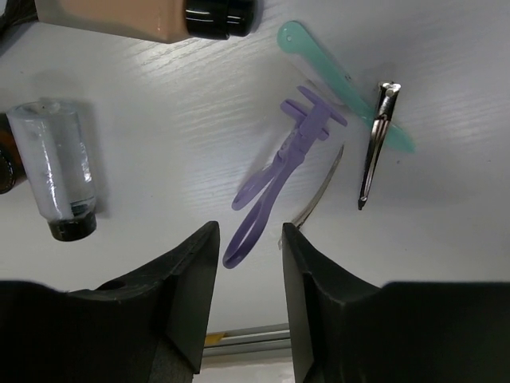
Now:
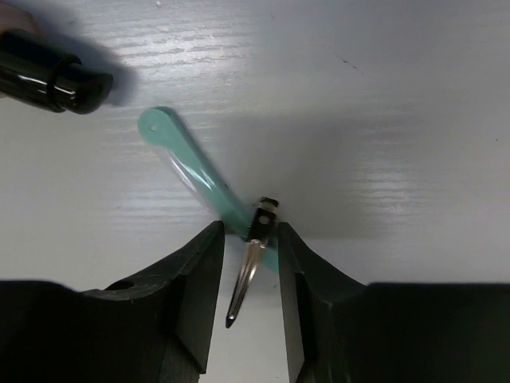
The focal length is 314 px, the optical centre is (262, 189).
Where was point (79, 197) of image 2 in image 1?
[234, 116]
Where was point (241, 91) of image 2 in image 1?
out of view
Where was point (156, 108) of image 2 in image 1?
[291, 21]
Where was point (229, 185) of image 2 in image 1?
[351, 76]
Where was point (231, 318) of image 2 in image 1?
[362, 196]
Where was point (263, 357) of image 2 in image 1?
[391, 228]
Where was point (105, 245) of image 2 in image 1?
[256, 152]
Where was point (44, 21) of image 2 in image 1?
out of view
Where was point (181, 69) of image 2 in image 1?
out of view
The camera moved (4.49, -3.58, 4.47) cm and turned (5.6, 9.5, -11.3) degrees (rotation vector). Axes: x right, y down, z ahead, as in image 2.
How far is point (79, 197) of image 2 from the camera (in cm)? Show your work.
Match in image 1: (234, 116)
Lens distortion: small
With the camera's turn undone = (234, 116) rotated by (-5.6, -9.5, 11.3) degrees = (194, 137)
Disparity in x = 194 - 79 = 115 px
Pixels from centre = 194 - 262 = -68 px
Depth = (focal length × move right - pixels from centre × move ahead) / disparity = (314 × 4.49 - (-68) × 4.47) / 115 = (1409.86 - (-303.96)) / 115 = 1713.82 / 115 = 14.9 cm
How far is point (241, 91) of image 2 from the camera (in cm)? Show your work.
Match in image 1: out of view, so can't triangulate
Estimated depth ≈ 12.4 cm
